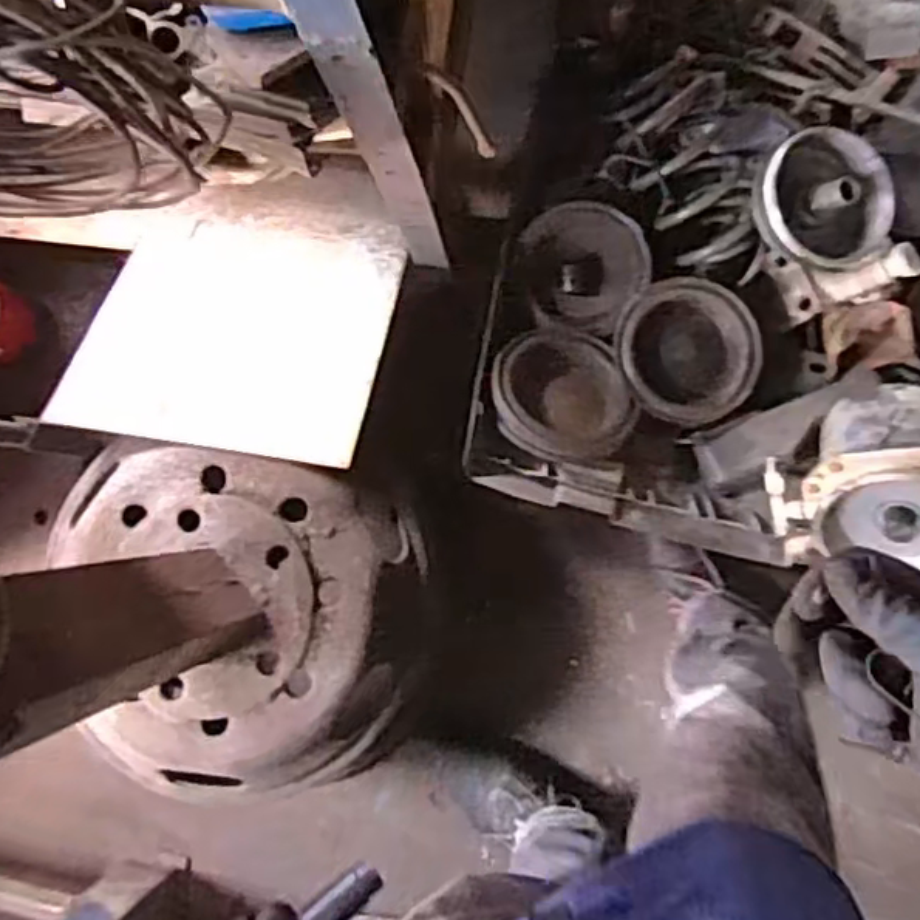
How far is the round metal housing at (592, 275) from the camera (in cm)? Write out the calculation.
Endpoints: (516, 262), (652, 262)
Actual span ≈ 19.5 cm
Span in pixels = 652 − 516 = 136 px
Focal length ≈ 920 px
Distance from the camera = focal length × actual span / span in pixels = 920 × 19.5 / 136 = 131.9 cm
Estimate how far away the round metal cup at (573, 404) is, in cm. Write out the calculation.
Endpoints: (490, 395), (633, 395)
Actual span ≈ 19.7 cm
Span in pixels = 633 − 490 = 143 px
Distance from the camera = focal length × actual span / span in pixels = 920 × 19.7 / 143 = 126.7 cm
